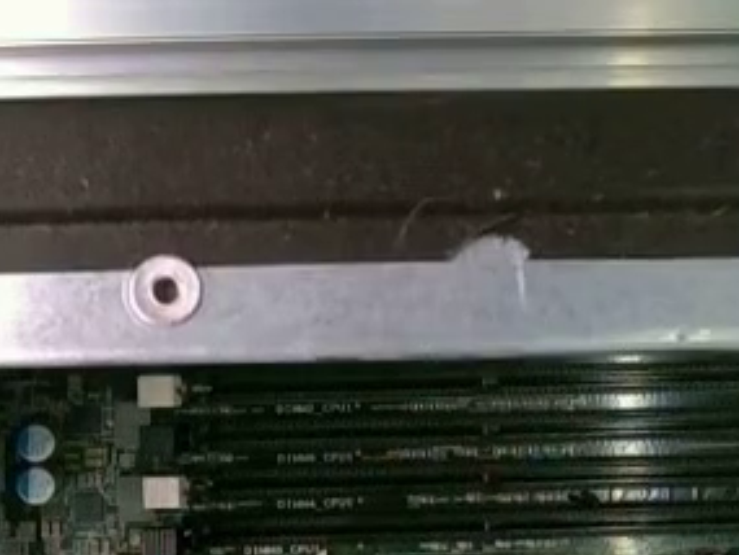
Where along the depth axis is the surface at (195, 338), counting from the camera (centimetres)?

around 7.1 cm

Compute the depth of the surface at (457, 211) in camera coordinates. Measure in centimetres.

around 7.4 cm

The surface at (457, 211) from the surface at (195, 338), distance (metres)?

around 0.020 m

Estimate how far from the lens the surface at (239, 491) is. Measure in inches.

around 8.4 in

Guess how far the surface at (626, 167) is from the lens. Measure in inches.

around 3.0 in

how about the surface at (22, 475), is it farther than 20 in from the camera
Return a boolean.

false

